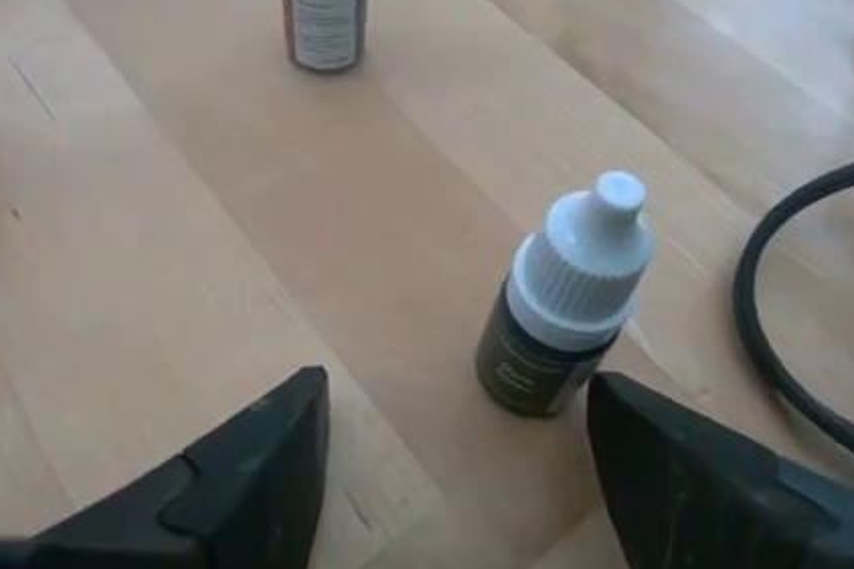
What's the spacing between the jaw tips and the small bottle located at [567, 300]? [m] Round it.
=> ~0.03 m
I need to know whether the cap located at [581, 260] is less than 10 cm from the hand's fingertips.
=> Yep
